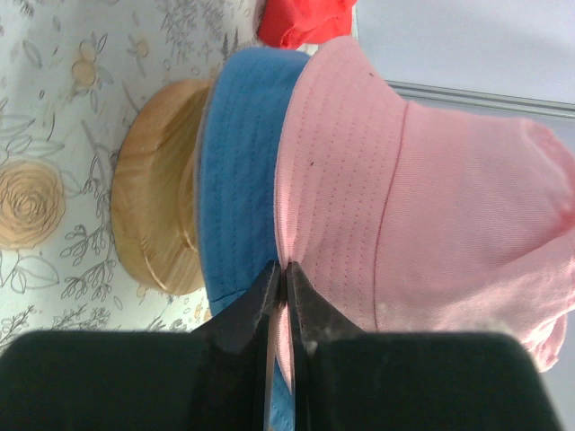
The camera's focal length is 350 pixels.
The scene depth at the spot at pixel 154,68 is 20.2 cm.
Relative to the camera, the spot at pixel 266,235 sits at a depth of 16.0 cm.
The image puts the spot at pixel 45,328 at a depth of 17.6 cm.
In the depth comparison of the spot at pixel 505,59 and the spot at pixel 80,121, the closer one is the spot at pixel 80,121.
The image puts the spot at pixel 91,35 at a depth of 15.8 cm.
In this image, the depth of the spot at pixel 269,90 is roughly 16.9 cm.
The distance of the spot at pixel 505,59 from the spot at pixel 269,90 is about 81.4 cm.
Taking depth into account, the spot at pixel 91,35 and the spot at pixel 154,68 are 4.6 cm apart.
